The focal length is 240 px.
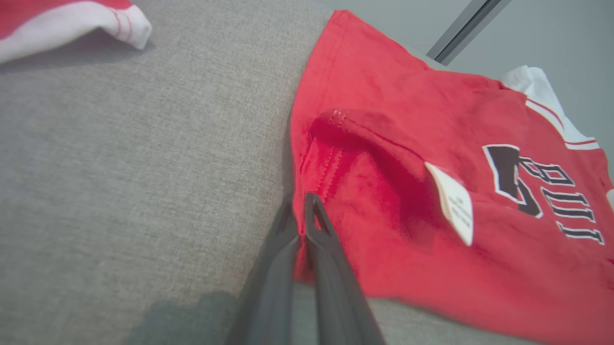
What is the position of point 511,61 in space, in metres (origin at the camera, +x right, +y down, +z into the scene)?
(0.490, -0.295, 0.539)

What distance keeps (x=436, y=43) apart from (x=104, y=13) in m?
0.633

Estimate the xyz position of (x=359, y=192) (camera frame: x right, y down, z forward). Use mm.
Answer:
(25, 4, 112)

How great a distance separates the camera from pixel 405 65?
0.214 m

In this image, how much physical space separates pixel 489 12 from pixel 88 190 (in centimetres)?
69.9

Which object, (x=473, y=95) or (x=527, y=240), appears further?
(x=473, y=95)

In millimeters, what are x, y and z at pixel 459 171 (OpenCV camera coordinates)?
(100, -8, 152)

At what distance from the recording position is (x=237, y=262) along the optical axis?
0.090 metres

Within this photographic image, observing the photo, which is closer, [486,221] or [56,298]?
[56,298]

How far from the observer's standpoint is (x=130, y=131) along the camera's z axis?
9.7 centimetres

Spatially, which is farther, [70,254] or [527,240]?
[527,240]

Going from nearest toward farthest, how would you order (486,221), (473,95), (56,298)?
(56,298) → (486,221) → (473,95)

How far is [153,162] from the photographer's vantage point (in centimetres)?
9.5

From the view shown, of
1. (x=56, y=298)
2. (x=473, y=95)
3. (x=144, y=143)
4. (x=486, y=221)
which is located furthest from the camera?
(x=473, y=95)

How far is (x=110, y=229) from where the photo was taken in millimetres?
80

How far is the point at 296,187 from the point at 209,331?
6.1 centimetres

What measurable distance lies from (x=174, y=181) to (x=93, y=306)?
4.8 centimetres

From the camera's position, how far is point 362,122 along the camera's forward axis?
0.111 m

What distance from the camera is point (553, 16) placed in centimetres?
44.7

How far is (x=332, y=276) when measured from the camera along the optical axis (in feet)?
0.218

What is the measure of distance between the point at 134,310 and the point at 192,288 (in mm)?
18

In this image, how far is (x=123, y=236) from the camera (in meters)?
0.080

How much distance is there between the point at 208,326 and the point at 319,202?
2.30 inches
